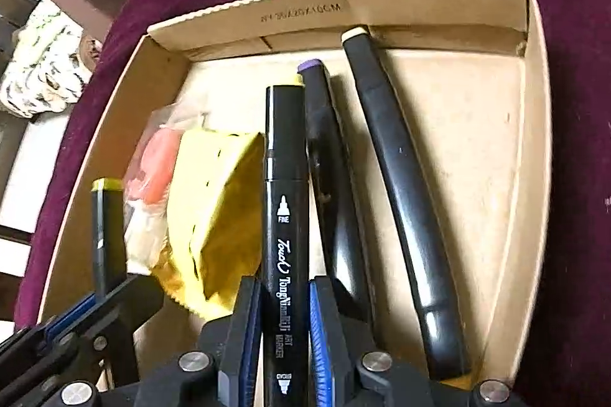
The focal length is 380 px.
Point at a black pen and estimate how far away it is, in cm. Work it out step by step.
Position in the image: (285, 164)
Opposite edges: (262, 283), (307, 283)
Size in pixels = 307 − 262 = 45 px
True size ≈ 1.4 cm
Distance = focal length × true size ÷ size in pixels = 380 × 1.4 ÷ 45 = 11.8 cm
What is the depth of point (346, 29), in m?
0.15
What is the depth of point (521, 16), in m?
0.10
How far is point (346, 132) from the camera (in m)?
0.15
